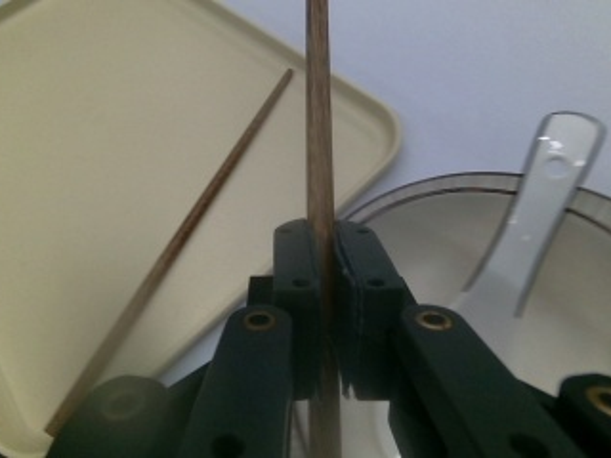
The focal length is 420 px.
- Estimate the camera's range to the chopstick at (319, 144). (Unit: cm)
= 11.3
- Estimate the camera's range to the white spoon at (543, 195). (Unit: cm)
= 13.6
- Estimate the camera's range to point (195, 344). (Unit: cm)
= 20.4
- Estimate the camera's range to point (71, 357). (Unit: cm)
= 20.8
- Estimate the camera's range to point (10, 128). (Unit: cm)
= 29.7
- Estimate the camera's range to point (25, 176). (Unit: cm)
= 27.2
- What's the depth of point (289, 168) in this frame in cm?
= 24.5
